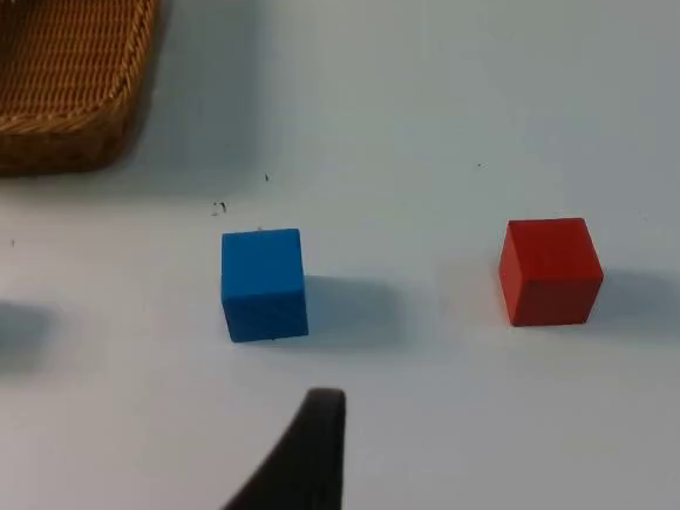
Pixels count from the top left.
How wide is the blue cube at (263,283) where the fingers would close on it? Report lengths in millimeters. In reality, the blue cube at (263,283) is 49 millimeters wide.
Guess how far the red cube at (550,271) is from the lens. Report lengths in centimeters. In this image, the depth of the red cube at (550,271) is roughly 43.4 centimeters.
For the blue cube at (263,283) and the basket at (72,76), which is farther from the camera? From the camera's viewpoint, the farther of the blue cube at (263,283) and the basket at (72,76) is the basket.
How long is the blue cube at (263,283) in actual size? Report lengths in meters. Tip to tip, the blue cube at (263,283) measures about 0.069 meters.
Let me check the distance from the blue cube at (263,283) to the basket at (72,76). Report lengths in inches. The blue cube at (263,283) and the basket at (72,76) are 12.9 inches apart.
